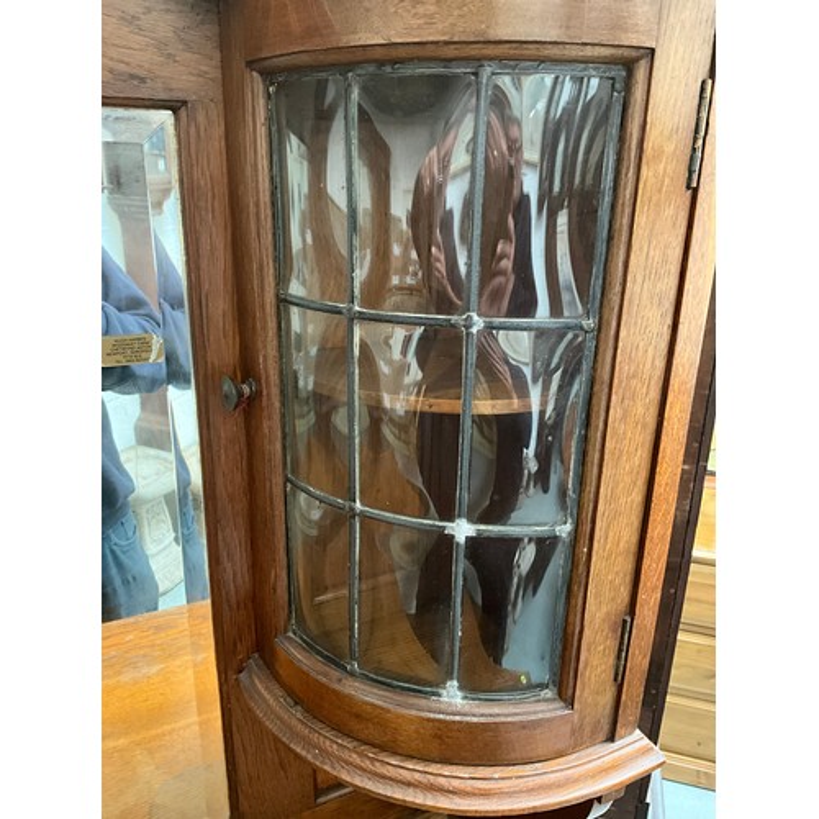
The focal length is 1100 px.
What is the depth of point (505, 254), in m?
0.65
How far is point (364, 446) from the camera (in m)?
0.72
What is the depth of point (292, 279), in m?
0.71
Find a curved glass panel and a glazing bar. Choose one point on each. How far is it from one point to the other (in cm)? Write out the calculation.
Curved glass panel: pixel (438, 357), depth: about 68.0 cm
Glazing bar: pixel (467, 375), depth: about 67.2 cm
Gap across the image: about 2.1 cm
Depth gap = 68.0 - 67.2 = 0.8 cm
Straight-line distance = sqrt(gap across the image^2 + depth gap^2) = sqrt(2.1^2 + 0.8^2) = 2.2 cm
